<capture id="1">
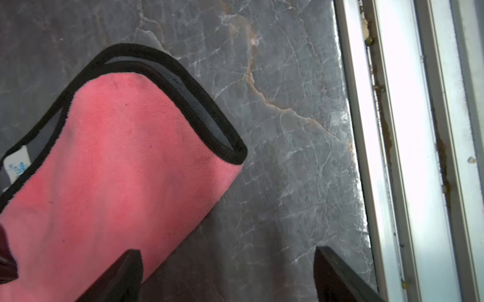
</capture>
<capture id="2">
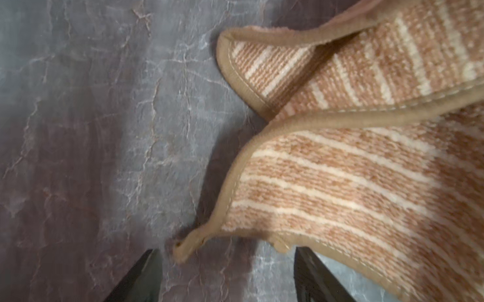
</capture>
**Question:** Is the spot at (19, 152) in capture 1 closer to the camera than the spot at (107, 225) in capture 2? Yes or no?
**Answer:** no

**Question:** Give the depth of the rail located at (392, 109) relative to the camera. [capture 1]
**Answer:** around 15 cm

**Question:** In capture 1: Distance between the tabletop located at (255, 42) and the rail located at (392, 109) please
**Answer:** around 10 cm

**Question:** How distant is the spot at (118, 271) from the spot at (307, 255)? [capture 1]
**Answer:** around 12 cm

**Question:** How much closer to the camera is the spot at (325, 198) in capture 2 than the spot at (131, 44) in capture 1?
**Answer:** 5 cm

